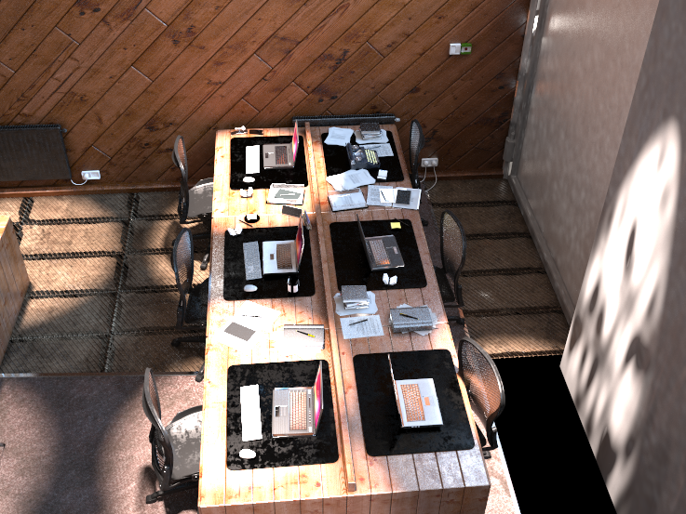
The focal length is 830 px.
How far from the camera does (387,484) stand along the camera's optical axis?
4.97 metres

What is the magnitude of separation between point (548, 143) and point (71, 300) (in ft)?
14.7

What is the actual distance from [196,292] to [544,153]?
135 inches

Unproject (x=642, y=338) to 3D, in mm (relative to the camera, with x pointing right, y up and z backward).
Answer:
(1817, -496, -4992)

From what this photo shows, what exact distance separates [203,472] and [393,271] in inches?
86.8

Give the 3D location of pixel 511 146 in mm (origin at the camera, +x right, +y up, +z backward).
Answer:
(1710, 1124, -8330)

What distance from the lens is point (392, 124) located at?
809cm

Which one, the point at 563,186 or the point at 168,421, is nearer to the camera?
the point at 168,421

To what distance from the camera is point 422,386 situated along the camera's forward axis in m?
5.48

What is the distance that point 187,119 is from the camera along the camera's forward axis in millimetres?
7962

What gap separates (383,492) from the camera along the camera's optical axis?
4.93 m

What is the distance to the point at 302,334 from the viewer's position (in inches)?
229

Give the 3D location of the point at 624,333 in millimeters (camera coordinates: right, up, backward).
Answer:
(1795, -487, -5259)

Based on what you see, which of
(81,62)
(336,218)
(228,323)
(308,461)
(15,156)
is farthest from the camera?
(15,156)

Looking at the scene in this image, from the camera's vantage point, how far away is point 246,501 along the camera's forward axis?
16.0 feet

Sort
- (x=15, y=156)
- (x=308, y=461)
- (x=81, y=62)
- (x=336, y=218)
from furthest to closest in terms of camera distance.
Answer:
(x=15, y=156) > (x=81, y=62) > (x=336, y=218) > (x=308, y=461)

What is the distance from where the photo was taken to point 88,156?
813 cm

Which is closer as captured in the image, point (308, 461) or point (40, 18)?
point (308, 461)

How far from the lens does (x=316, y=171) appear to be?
24.4 feet

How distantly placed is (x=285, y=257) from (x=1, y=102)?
10.8 ft

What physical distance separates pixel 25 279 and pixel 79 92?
1.81 meters

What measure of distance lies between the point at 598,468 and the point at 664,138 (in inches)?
102
